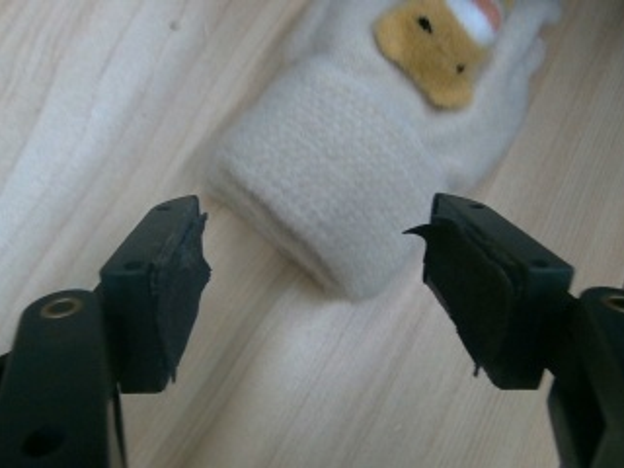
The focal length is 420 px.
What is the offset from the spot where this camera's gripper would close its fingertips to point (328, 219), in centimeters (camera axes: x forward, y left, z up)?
(1.7, -0.2, 1.1)

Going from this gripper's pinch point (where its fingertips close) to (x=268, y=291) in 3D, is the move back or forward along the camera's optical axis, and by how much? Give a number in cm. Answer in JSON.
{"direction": "forward", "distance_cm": 4.6}

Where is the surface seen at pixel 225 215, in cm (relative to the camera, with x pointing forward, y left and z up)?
(15.9, 3.3, 0.7)

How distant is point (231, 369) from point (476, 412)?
0.102 meters

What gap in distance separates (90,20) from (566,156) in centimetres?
22.3

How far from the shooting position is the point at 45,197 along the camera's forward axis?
0.461ft

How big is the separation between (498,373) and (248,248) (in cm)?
10.1

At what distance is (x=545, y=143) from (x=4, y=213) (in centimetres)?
23.4

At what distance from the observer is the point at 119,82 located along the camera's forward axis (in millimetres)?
155

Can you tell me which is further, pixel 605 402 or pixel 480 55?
pixel 480 55

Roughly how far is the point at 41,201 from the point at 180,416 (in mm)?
88

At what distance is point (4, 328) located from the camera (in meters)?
0.130

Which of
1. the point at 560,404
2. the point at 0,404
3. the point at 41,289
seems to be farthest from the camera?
the point at 41,289

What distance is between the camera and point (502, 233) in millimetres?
86

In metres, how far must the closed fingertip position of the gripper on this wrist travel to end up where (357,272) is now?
0.027

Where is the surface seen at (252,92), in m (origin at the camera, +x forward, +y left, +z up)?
(0.171, 0.025, 0.058)

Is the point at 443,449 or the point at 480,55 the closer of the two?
the point at 480,55

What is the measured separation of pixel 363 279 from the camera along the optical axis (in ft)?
0.455

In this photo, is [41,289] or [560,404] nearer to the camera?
[560,404]

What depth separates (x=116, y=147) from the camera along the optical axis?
151 millimetres

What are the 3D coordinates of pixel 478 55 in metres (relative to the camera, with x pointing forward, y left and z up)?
(0.139, -0.053, 0.058)

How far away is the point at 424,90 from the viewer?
145 mm

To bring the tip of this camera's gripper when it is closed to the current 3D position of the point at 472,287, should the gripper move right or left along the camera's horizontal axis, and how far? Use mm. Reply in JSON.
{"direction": "right", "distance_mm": 29}

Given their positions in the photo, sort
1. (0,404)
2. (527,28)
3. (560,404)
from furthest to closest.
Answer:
(527,28), (560,404), (0,404)

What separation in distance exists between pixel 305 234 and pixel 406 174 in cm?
3.9

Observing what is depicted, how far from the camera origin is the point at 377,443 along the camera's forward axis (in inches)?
6.35

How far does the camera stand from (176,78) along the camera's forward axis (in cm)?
16.2
